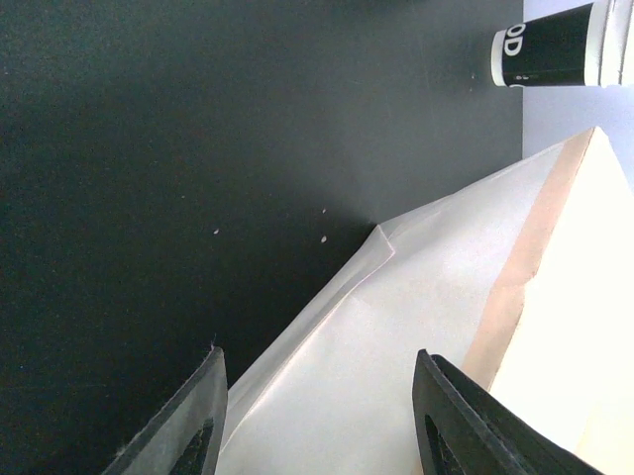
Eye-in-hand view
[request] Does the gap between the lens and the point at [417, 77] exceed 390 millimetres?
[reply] nope
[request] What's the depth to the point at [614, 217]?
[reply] approx. 17.5 centimetres
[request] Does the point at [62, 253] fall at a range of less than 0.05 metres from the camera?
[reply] nope
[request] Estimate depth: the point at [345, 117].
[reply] approx. 24.1 centimetres
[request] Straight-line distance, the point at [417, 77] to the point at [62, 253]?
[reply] approx. 27.8 centimetres
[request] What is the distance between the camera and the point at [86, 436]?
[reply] approx. 14.2 centimetres
